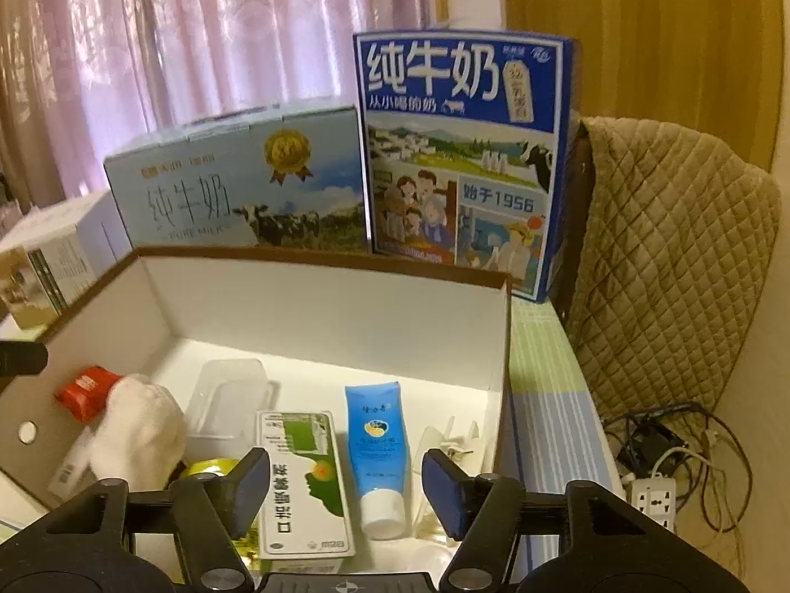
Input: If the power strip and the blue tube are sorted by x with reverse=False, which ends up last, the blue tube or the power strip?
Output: the power strip
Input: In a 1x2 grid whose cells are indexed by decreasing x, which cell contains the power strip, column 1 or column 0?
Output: column 0
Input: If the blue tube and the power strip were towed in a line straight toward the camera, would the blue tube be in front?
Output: yes
